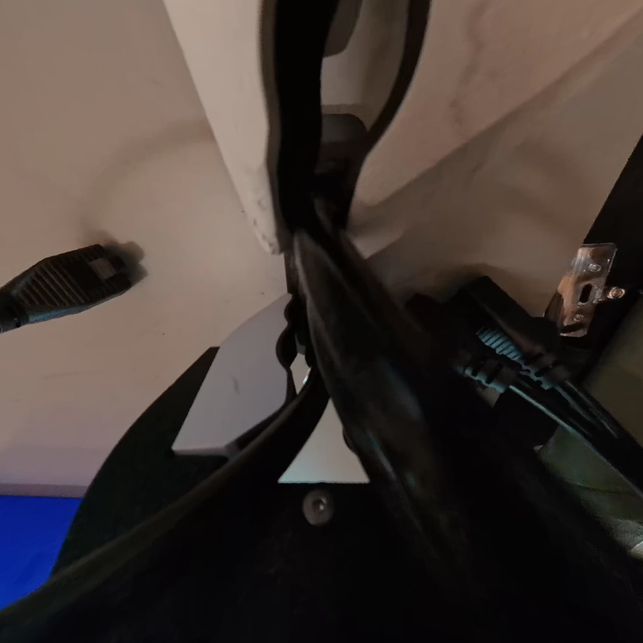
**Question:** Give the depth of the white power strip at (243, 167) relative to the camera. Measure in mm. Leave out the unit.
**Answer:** 44

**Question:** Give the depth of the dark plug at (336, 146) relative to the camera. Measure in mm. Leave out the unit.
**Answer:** 124

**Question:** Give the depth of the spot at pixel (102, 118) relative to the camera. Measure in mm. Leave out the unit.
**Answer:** 124

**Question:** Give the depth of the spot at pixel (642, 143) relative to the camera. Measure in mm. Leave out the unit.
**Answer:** 158

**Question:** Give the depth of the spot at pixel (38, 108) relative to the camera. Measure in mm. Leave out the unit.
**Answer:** 122

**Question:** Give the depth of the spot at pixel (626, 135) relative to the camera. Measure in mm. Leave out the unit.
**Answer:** 126

